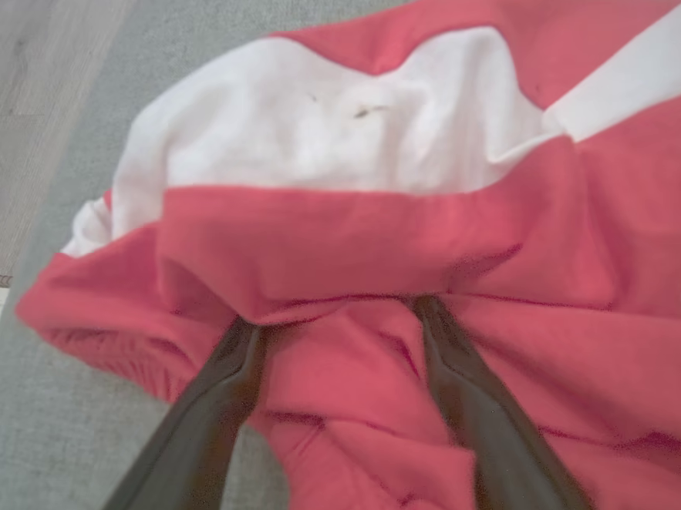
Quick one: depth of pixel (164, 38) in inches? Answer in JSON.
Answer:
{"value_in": 6.0}
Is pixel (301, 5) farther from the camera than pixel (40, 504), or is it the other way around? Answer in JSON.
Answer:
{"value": "pixel (301, 5)"}
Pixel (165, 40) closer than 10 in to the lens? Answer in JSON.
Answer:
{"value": true}
